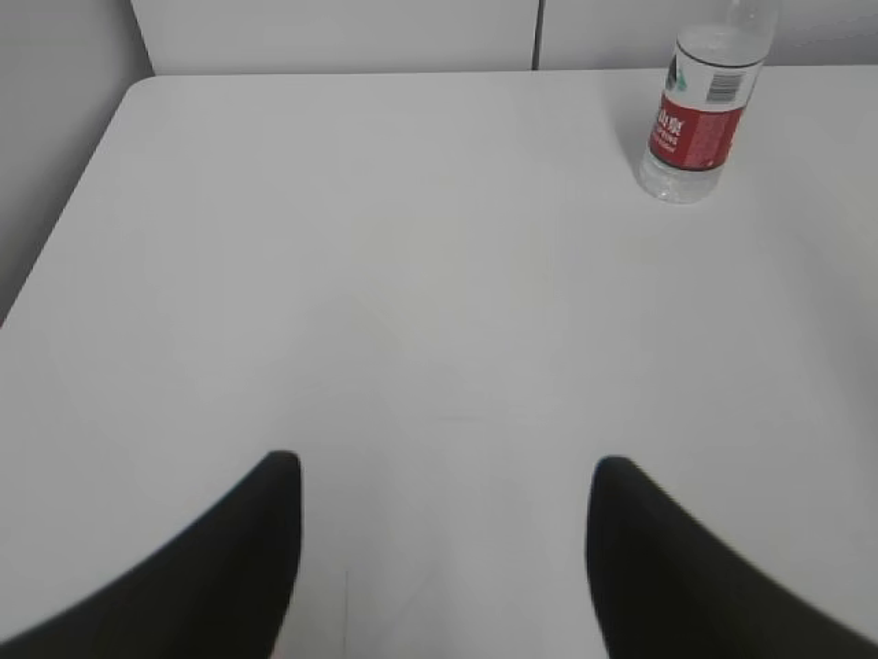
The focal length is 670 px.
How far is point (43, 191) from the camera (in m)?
0.567
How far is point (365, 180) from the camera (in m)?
0.574
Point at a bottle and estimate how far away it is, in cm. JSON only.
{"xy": [723, 41], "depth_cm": 45.4}
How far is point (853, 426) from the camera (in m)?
0.401
